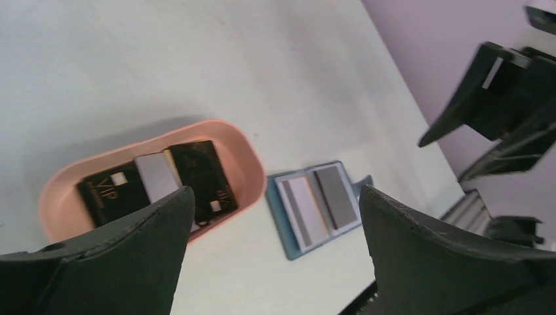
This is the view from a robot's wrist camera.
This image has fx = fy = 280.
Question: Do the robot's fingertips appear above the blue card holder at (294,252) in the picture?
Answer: yep

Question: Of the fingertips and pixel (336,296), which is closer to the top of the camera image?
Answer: the fingertips

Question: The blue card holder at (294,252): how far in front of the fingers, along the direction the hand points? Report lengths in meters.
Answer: 0.045 metres

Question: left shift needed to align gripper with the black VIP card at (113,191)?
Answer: yep

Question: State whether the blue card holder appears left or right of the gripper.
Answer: right

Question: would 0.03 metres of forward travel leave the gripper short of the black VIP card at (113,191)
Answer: yep

